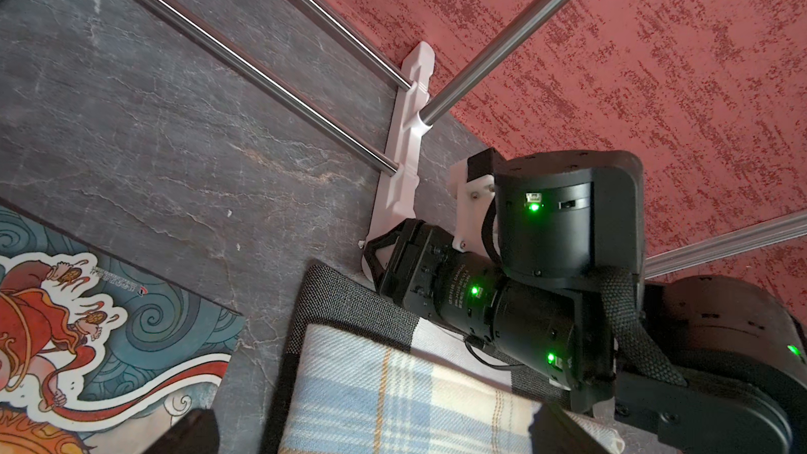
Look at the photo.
Measure how far the steel bar located at (170, 10) sits above or below the gripper's centerline in the wrist view. (in inches) Tell me briefly. Answer: 4.5 inches up in the tool frame.
State the up/down offset of the cloth located at (405, 453) from the gripper's pointing line in the gripper frame. (in inches) Tell me briefly. Answer: It's 7.5 inches down.
Determine the left-right offset of the steel bar located at (170, 10) from the fingertips. (in inches) Tell me briefly. Answer: 7.5 inches left.
How far should you strafe to line up with the cloth located at (405, 453)? (in inches) Tell me briefly. Answer: About 1.0 inches right.
